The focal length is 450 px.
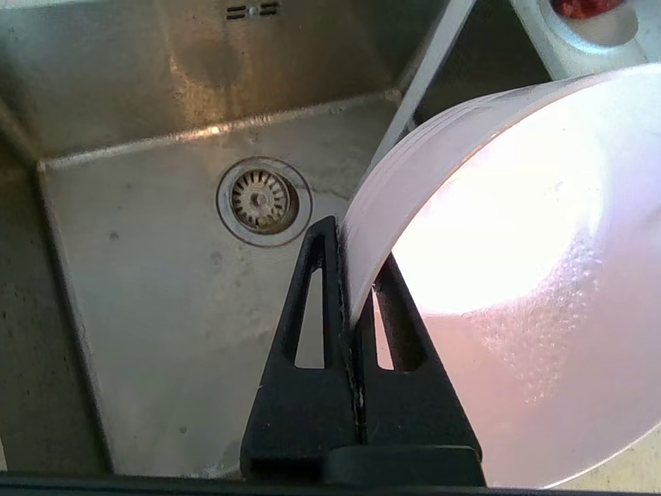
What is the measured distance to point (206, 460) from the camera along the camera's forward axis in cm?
43.9

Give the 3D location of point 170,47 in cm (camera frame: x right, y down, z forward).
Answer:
(-14.8, -18.6, 40.5)

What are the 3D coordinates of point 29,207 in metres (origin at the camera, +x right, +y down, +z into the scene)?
(-0.301, -0.041, 0.424)

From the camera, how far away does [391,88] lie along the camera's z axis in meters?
0.616

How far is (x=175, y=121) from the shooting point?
503 mm

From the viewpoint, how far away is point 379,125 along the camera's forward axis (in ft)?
1.993

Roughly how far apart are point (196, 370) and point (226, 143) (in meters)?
0.270

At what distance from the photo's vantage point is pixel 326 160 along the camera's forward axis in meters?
0.572

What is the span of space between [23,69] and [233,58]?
0.190 m

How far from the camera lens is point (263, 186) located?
1.774ft

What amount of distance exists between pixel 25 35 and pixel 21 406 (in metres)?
0.281

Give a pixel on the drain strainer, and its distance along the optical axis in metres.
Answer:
(264, 202), 0.536 metres

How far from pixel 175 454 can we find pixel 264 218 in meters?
0.272

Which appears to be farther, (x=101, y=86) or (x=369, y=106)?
(x=369, y=106)

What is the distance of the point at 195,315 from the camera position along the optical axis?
479mm

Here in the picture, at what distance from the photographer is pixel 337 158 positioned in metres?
0.577
